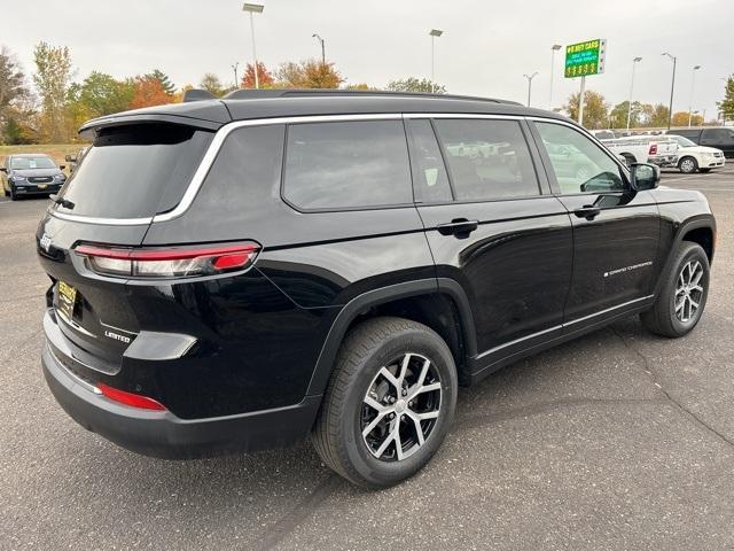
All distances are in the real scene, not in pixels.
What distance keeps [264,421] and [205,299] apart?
60 cm

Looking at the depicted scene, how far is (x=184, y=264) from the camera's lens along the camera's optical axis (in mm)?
1960

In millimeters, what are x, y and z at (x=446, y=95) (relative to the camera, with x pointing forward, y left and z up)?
(3117, -468, 1053)

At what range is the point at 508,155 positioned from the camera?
10.4 ft

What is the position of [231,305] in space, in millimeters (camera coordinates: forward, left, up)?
(2021, 517, -116)

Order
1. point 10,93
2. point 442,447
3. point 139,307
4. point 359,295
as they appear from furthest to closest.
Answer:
point 10,93
point 442,447
point 359,295
point 139,307

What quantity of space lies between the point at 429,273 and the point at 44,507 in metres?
2.12

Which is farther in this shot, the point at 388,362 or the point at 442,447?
the point at 442,447

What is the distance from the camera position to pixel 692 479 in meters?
2.60

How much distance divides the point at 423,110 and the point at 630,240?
1900mm

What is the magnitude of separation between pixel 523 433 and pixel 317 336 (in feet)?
4.98

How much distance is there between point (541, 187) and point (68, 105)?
60.3m

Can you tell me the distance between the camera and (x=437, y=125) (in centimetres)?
282

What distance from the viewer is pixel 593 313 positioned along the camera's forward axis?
360 centimetres

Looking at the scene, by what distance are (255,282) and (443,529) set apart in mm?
1340

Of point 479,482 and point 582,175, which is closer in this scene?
point 479,482

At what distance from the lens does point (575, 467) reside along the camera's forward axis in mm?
2713

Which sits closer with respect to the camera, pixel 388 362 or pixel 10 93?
pixel 388 362

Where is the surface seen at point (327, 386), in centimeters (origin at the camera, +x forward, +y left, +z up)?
(236, 18, -49)

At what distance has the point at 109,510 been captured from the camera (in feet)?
8.09

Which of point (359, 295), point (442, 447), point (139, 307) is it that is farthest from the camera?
point (442, 447)

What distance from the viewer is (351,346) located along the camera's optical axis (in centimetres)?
241

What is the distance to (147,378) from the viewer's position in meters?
2.01
